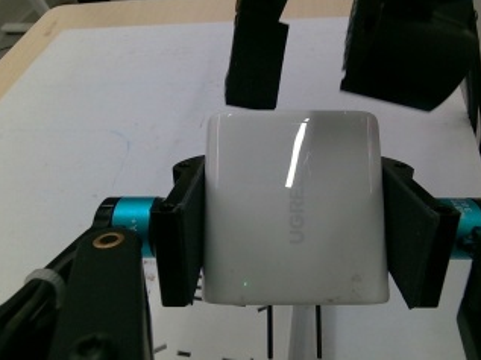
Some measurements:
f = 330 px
[request] Can you tell whether the white charger block is broader than 6 centimetres? Write 1 for yes and 0 for no.
[reply] 0
